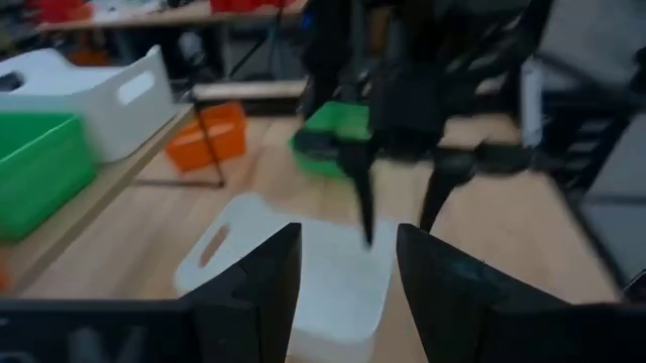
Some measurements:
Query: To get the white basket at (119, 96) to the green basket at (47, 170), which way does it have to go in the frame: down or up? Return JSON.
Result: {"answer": "down"}
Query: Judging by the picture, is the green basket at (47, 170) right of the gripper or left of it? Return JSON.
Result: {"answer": "left"}
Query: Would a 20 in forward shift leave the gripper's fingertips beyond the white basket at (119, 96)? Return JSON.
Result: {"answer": true}
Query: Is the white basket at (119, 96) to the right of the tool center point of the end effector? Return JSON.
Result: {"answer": false}
